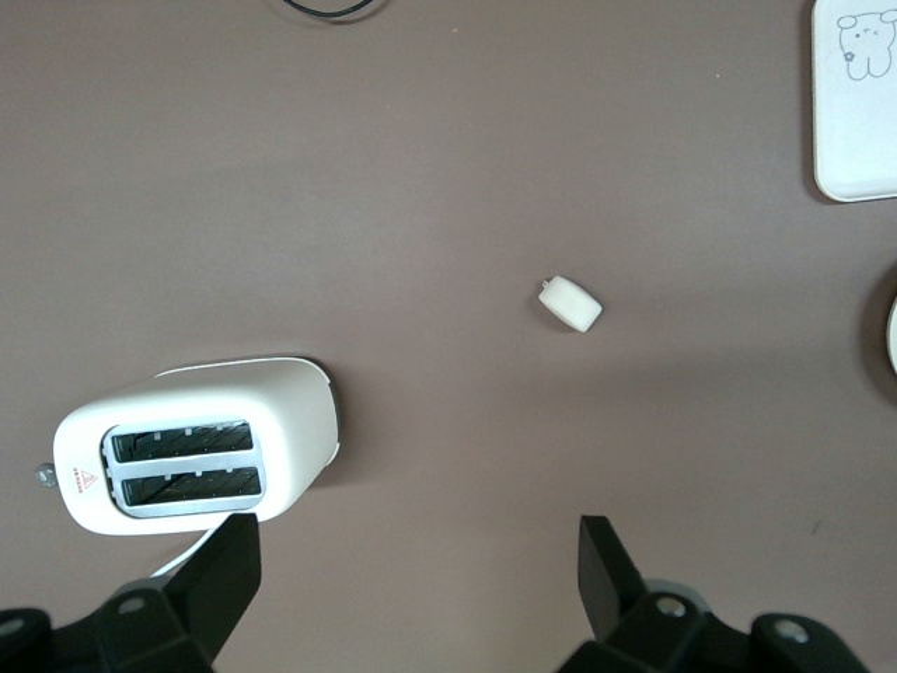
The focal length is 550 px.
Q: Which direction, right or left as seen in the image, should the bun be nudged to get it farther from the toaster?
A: right
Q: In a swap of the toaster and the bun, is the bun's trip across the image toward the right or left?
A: left
